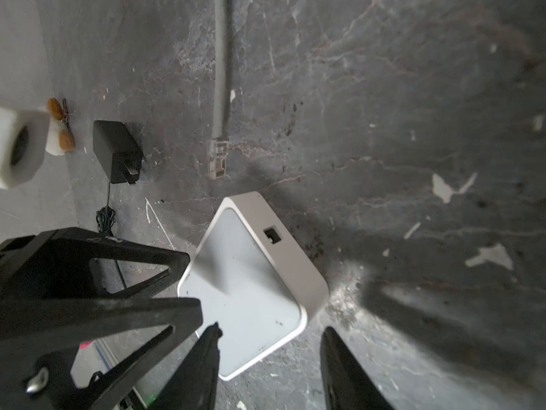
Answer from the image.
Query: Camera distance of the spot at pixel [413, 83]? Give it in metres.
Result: Around 0.079 m.
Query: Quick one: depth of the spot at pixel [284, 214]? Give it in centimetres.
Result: Close to 12.4 cm.
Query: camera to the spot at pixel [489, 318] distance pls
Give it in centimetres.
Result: 7.7 cm.
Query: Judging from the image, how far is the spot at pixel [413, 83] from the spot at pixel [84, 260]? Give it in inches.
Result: Approximately 7.4 in.
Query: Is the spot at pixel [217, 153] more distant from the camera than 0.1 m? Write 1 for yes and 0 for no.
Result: 1
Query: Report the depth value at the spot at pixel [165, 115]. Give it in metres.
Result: The depth is 0.182 m.
